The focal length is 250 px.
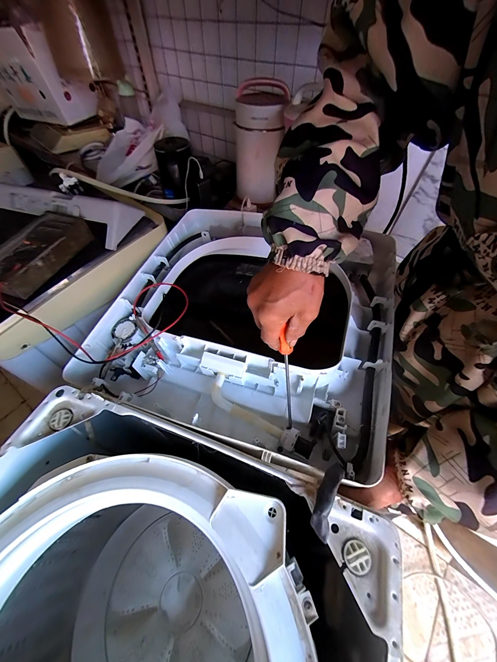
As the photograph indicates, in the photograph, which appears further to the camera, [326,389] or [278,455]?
[326,389]

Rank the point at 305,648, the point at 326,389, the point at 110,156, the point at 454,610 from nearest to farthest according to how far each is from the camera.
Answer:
the point at 305,648 → the point at 326,389 → the point at 454,610 → the point at 110,156

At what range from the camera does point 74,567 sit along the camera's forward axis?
0.564 metres

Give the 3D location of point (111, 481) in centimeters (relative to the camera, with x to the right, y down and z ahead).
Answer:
(-20.6, 22.5, 37.9)

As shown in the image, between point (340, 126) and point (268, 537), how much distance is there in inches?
19.81

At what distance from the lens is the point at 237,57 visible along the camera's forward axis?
85.7 cm

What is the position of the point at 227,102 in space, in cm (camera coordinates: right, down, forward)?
(-8.7, -94.3, 104.1)

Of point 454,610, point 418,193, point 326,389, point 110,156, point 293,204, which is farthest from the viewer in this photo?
point 110,156

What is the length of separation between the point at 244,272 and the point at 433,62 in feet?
1.579

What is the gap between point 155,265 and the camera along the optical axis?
65.5 centimetres

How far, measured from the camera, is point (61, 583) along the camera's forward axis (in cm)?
53.2

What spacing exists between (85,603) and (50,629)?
178 mm

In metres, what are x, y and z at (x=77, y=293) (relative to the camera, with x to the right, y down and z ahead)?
(-0.391, -0.086, 0.575)

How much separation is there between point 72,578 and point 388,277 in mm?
968

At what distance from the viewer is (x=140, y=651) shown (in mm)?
601

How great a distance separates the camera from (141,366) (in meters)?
0.515

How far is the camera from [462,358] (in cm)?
31.3

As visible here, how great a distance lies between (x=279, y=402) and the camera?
1.557ft

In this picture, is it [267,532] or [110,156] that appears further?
[110,156]

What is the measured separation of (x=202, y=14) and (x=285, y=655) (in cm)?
155.3

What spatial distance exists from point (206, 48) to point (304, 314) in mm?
1246

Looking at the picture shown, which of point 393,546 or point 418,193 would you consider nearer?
point 393,546

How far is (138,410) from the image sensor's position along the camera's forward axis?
40.4 cm
